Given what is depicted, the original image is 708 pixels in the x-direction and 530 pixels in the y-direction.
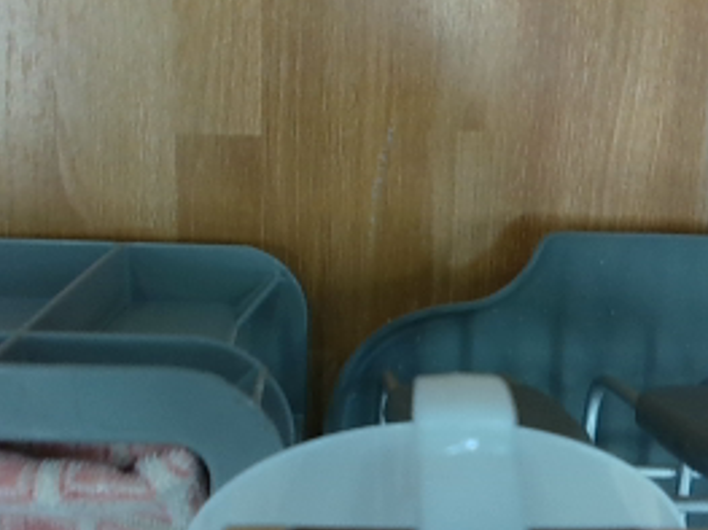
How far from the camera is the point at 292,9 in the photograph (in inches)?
10.20

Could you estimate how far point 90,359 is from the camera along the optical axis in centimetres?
17.9

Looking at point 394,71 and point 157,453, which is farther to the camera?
point 394,71

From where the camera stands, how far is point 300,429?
279 mm

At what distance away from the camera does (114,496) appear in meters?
0.162

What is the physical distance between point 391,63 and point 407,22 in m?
0.013

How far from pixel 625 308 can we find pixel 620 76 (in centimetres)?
7.6

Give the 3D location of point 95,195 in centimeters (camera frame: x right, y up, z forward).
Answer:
(-8.3, 2.3, 27.1)

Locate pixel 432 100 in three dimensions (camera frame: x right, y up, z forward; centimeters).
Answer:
(2.5, 5.4, 26.7)

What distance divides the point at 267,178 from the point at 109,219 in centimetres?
5.3

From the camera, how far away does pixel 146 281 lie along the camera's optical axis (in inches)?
10.39

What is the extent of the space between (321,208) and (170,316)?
0.061 m

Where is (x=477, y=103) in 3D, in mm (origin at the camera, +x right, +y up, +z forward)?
(41, 53, 267)

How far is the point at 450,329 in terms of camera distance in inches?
10.15

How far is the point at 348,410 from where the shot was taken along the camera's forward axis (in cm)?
26.3

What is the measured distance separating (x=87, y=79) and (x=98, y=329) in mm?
84

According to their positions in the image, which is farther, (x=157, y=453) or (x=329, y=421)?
(x=329, y=421)

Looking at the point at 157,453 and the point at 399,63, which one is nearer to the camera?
the point at 157,453

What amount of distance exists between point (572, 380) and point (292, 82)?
133 millimetres

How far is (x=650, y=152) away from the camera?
272 mm

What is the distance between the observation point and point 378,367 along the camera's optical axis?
263mm
